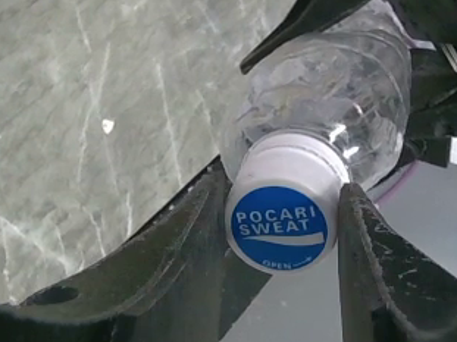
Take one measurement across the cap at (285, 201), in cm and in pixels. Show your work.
True span ~ 3.7 cm
Endpoints: (270, 272), (300, 133)
Span in the image = sqrt((300 - 270)**2 + (272 - 133)**2) = 142 px
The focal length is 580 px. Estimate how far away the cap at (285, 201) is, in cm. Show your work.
Depth = focal length * true span / span in the image = 580 * 3.7 / 142 = 15.1 cm
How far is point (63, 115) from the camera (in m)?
0.362
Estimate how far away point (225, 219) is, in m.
0.113
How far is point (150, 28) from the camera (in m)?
0.408
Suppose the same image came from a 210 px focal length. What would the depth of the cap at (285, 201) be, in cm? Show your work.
Depth = focal length * true span / span in the image = 210 * 3.7 / 142 = 5.5 cm
